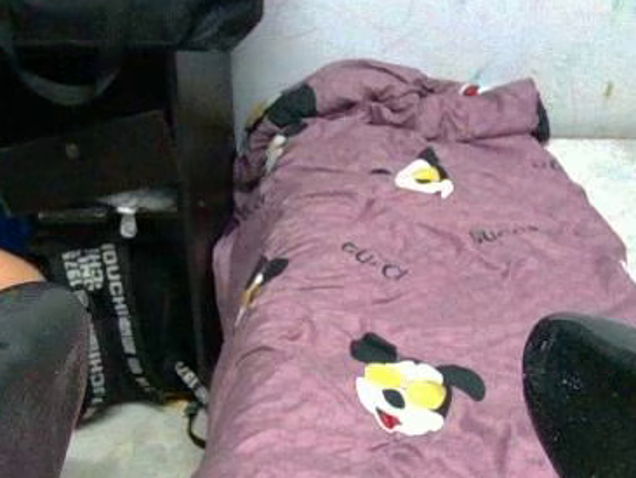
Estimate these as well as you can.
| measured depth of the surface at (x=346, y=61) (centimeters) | 126.8 |
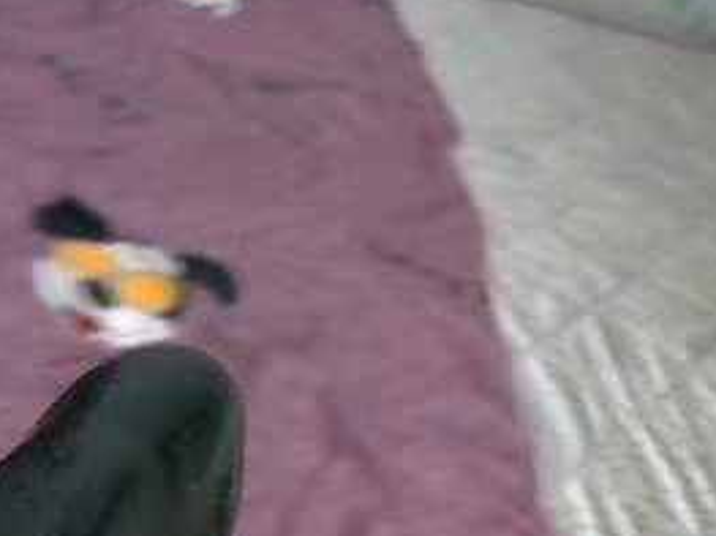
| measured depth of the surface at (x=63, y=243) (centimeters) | 72.8 |
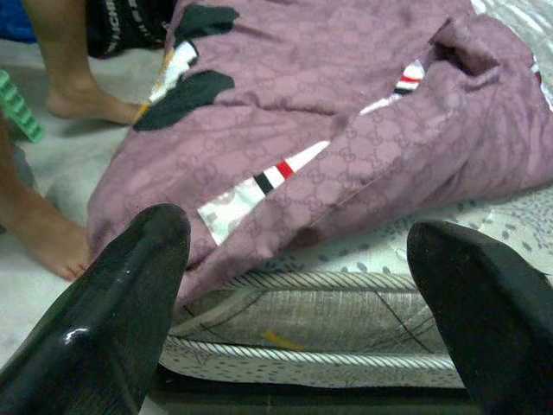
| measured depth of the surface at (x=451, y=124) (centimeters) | 23.3 |
